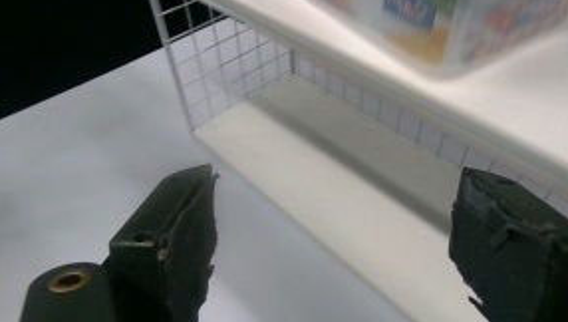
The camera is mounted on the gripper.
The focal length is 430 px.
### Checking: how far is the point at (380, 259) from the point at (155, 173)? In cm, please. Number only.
24.6

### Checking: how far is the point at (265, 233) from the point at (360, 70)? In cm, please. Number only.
20.6

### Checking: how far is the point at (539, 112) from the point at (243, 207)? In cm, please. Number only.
27.7

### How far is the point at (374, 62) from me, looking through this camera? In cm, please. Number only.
22.1

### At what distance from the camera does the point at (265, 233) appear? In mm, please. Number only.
389

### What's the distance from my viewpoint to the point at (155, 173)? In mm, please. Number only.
453

